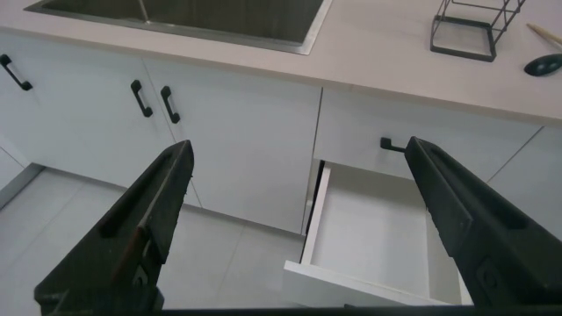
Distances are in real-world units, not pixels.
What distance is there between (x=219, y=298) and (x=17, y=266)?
31.41 inches

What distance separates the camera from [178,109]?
71.0cm

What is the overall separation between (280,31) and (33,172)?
1.366 m

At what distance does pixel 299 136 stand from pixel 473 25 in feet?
1.658

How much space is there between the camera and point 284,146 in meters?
0.710

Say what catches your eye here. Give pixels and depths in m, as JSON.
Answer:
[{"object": "open drawer", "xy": [378, 229], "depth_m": 0.789}]

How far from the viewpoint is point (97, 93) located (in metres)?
0.752

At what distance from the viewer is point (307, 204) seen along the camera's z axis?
35.22 inches

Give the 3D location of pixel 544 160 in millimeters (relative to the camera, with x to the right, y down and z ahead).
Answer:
(506, -1, 531)

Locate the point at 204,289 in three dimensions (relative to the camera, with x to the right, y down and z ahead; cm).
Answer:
(-27.2, 47.7, 106.0)

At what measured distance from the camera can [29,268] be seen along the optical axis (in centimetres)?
109.5

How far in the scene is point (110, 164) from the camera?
3.429 feet

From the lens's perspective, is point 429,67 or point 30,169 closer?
point 429,67

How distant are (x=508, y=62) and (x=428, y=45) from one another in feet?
0.534

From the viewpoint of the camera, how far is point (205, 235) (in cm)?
118.1

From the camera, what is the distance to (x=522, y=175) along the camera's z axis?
1.881 ft

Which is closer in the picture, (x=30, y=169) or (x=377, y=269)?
(x=377, y=269)

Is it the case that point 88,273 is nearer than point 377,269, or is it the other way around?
point 88,273
